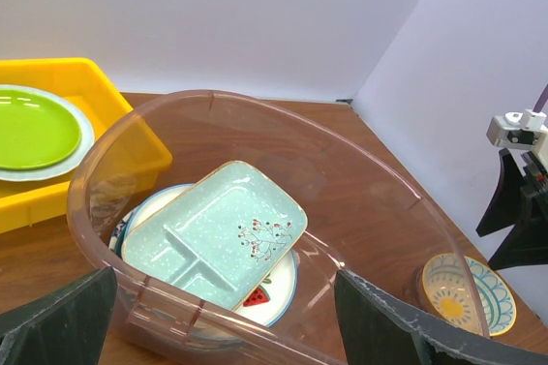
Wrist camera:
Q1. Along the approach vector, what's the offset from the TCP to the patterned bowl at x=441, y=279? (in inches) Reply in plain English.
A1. Moving straight along its axis, the tool tip reaches the level of the patterned bowl at x=441, y=279 after 6.4 in.

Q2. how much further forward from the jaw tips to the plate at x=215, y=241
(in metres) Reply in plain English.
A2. Moving straight along its axis, the tool tip reaches the level of the plate at x=215, y=241 after 0.190 m.

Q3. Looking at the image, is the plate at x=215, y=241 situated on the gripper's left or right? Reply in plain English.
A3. In the photo, the plate at x=215, y=241 is found to the left of the gripper.

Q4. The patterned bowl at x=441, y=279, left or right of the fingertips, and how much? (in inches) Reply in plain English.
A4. I need to move sideways to line up with the patterned bowl at x=441, y=279, and the move is 9.8 in to the right.

